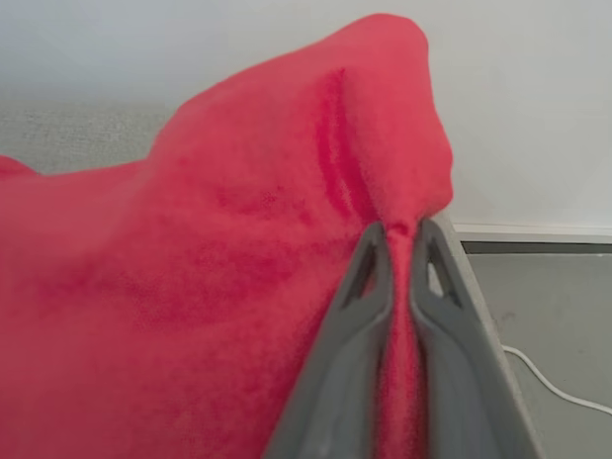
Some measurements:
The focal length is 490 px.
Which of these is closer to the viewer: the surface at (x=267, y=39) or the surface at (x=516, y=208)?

The surface at (x=267, y=39).

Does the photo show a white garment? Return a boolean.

False

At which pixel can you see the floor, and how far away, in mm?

(x=596, y=303), 738 millimetres

